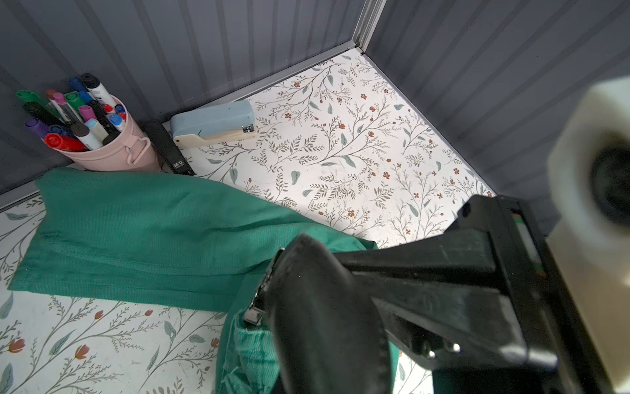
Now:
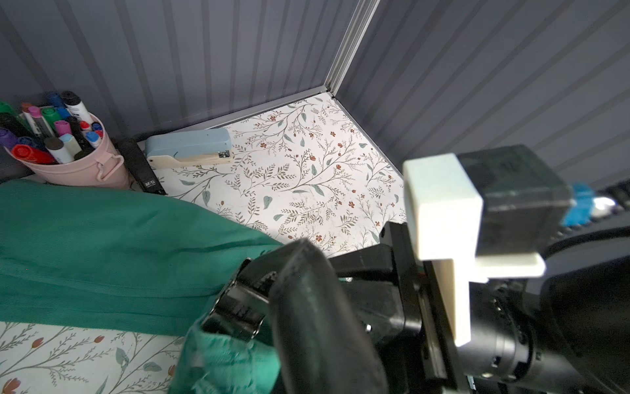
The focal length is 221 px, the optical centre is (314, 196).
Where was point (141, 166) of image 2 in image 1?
[168, 147]
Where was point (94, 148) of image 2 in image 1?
[119, 131]
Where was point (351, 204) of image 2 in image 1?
[386, 175]
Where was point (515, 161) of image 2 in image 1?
moved
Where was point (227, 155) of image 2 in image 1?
[252, 129]
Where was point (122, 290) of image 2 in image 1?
[164, 268]
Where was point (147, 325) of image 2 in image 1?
[188, 301]
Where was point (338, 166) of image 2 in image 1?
[370, 134]
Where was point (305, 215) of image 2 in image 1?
[336, 189]
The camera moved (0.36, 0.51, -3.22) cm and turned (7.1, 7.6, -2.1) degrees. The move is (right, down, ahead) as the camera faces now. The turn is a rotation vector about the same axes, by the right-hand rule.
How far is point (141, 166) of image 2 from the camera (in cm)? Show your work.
Match in image 1: (168, 147)
Lens distortion: small
With the camera's turn undone = (168, 147) rotated by (-7.1, -7.6, 2.1) degrees = (127, 165)
Disparity in x = 127 - 141 = -14 px
Pixels from centre = 127 - 314 = -187 px
Depth = (focal length · move right - pixels from centre · move ahead) / disparity = (221 · 0.36 - (-187) · (-3.22)) / (-14) = (79.56 - 602.14) / (-14) = -522.58 / (-14) = 37.3 cm
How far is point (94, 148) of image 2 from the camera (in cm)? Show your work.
Match in image 1: (119, 131)
Lens distortion: small
With the camera's turn undone = (119, 131) rotated by (-7.1, -7.6, 2.1) degrees = (70, 145)
Disparity in x = 70 - 94 = -24 px
Pixels from centre = 70 - 314 = -244 px
Depth = (focal length · move right - pixels from centre · move ahead) / disparity = (221 · 0.36 - (-244) · (-3.22)) / (-24) = (79.56 - 785.68) / (-24) = -706.12 / (-24) = 29.4 cm
